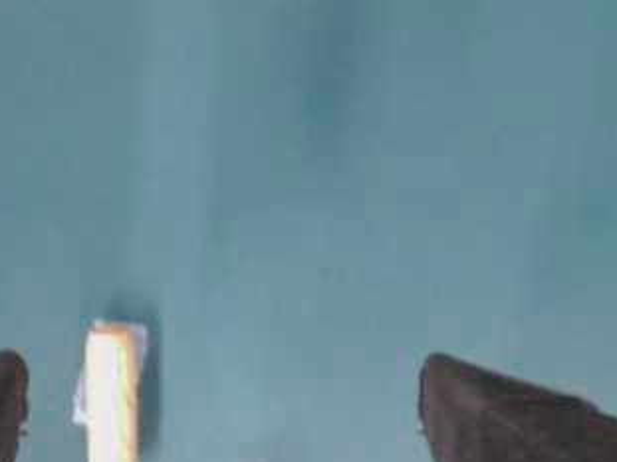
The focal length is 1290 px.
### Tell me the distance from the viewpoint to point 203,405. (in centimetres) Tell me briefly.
20.2 cm from the camera.

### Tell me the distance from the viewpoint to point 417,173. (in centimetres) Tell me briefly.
19.9 cm from the camera.

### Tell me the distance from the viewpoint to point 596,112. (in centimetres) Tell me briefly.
20.0 cm from the camera.

